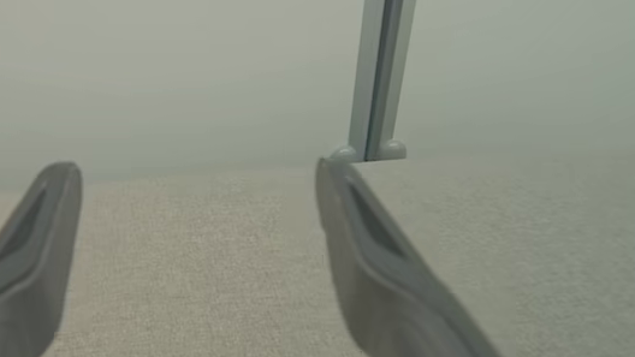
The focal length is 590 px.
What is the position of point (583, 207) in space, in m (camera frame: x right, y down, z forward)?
(0.203, 0.021, 0.502)

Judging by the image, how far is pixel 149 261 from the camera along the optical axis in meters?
0.39

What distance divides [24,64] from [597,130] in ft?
2.78

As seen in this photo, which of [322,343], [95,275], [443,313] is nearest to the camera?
[443,313]

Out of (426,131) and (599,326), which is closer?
(599,326)

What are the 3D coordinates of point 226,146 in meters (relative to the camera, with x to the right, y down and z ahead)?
(-0.124, -0.045, 0.804)

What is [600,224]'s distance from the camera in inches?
18.81

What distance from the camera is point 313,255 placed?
15.97 inches

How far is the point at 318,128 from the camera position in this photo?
0.84m

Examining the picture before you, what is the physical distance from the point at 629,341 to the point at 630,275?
0.07 meters

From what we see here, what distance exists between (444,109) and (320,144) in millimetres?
190

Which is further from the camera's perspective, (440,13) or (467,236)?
(440,13)

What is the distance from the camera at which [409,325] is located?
0.244ft

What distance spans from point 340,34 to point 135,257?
0.49 metres

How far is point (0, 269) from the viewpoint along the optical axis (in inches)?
2.96

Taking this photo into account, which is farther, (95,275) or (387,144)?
(387,144)

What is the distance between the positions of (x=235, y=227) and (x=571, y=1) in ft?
2.16

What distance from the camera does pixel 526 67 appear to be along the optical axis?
901 millimetres

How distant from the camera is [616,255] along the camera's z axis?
439 millimetres

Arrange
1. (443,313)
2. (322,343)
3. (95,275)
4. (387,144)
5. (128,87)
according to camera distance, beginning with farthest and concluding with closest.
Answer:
(387,144) > (128,87) > (95,275) > (322,343) > (443,313)

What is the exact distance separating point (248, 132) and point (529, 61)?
1.370ft

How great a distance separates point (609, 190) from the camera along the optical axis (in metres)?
0.54

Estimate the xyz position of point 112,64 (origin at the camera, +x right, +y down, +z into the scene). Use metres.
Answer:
(-0.252, -0.141, 0.696)
